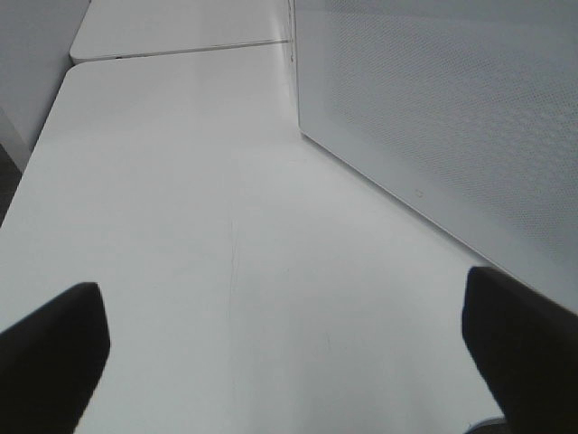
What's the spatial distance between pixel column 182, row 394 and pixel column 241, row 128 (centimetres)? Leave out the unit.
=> 33.6
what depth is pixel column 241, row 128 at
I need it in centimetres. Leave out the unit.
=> 58.5
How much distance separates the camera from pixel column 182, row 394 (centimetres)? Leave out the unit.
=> 36.0
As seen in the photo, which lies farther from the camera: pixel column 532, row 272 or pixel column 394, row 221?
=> pixel column 394, row 221
